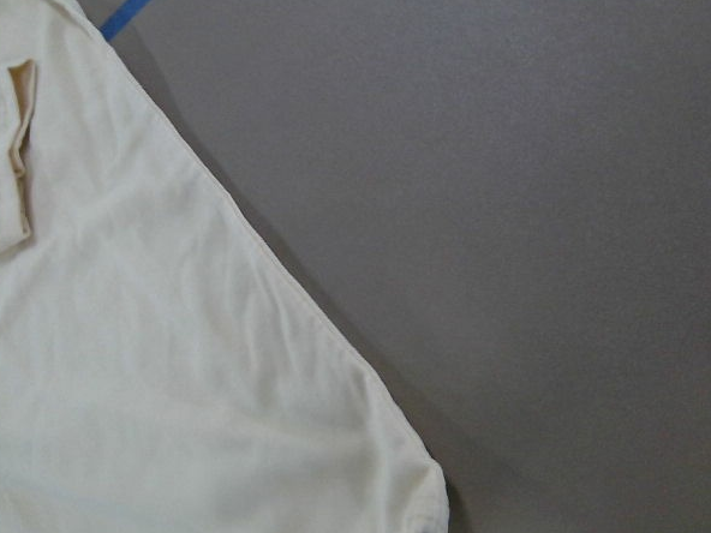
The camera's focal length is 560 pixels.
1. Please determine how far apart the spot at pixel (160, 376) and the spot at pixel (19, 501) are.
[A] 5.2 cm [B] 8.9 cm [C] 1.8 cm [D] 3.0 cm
B
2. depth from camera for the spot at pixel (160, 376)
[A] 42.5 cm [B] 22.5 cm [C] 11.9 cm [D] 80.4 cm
B
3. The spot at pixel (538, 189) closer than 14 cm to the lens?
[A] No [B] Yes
A
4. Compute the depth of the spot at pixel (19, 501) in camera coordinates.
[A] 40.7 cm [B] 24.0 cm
B
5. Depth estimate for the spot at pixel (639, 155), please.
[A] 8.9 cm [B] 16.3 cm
B
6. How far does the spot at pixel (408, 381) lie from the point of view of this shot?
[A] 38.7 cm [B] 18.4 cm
B
